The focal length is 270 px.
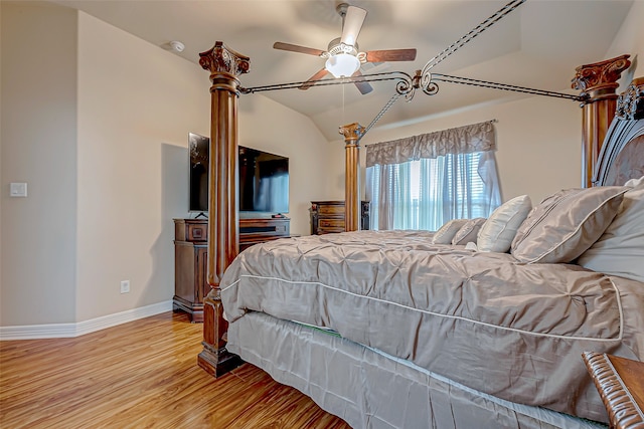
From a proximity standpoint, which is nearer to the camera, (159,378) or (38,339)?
(159,378)

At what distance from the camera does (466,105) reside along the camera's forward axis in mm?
3736

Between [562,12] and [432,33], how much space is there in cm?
98

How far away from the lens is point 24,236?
2.23 m

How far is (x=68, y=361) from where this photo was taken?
186 cm

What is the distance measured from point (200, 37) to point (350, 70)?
162cm

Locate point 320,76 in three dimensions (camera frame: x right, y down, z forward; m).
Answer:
(-0.01, -1.35, 2.65)

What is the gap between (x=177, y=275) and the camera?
9.54ft

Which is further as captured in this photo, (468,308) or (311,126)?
(311,126)

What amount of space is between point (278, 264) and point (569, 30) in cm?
314

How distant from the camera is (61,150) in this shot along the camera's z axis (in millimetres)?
2283

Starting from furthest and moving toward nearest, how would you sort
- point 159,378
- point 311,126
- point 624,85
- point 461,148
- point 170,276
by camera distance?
1. point 311,126
2. point 461,148
3. point 170,276
4. point 624,85
5. point 159,378

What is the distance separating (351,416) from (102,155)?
2.86 meters

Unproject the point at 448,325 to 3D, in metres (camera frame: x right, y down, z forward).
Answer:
(0.44, 0.39, 0.95)

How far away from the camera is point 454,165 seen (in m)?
3.76

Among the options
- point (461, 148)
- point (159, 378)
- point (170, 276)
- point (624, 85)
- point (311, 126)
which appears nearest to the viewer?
point (159, 378)

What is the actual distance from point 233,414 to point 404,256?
1.16 m

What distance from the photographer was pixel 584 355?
1.80 feet

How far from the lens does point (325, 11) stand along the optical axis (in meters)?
2.32

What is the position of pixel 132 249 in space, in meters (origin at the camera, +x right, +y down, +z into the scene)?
(-1.86, 0.35, 2.66)

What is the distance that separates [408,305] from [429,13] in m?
2.53

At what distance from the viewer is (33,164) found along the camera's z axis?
2.23 m
